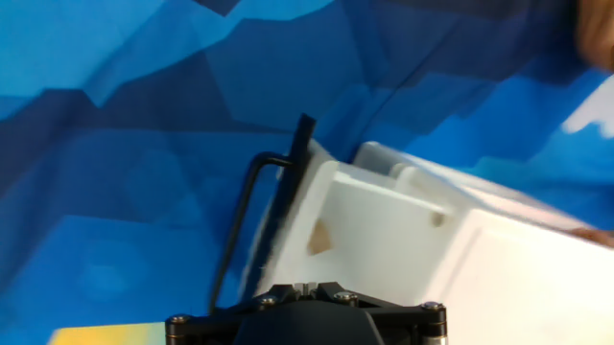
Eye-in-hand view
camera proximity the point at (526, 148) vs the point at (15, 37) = The point at (15, 37)
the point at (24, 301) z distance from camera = 17.3 in
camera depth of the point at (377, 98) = 18.1 in
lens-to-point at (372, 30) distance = 17.2 in
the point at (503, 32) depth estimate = 18.6 in
